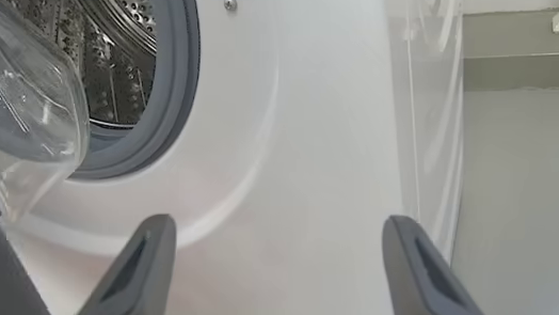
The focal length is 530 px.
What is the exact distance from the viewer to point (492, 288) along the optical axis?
1.999 ft

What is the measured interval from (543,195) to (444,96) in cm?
32.4

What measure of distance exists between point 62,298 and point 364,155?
406 mm

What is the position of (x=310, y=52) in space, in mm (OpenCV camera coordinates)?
(18, -60, 297)

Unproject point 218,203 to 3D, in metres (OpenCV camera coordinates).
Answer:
(-0.048, 0.036, 0.410)

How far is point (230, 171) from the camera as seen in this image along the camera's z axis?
386 millimetres

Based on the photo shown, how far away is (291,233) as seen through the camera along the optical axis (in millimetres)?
384

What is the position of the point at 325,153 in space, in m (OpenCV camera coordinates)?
(0.030, -0.003, 0.332)

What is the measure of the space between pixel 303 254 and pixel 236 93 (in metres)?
0.132

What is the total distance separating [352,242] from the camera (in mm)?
369

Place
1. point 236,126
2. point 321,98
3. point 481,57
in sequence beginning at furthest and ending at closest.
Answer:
point 481,57 > point 236,126 > point 321,98

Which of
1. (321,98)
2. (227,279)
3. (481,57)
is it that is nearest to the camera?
(321,98)

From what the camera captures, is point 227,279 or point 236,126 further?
point 227,279

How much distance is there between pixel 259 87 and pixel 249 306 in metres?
0.214

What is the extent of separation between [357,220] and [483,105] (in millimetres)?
666

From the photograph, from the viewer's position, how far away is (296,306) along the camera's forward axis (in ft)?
1.422

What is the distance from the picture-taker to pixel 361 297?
39.7 cm

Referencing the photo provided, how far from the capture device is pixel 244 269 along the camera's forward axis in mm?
429

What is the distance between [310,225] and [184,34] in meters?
0.158

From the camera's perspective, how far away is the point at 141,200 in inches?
17.78

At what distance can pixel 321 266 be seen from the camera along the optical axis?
1.287ft

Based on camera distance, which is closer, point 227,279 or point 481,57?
point 227,279
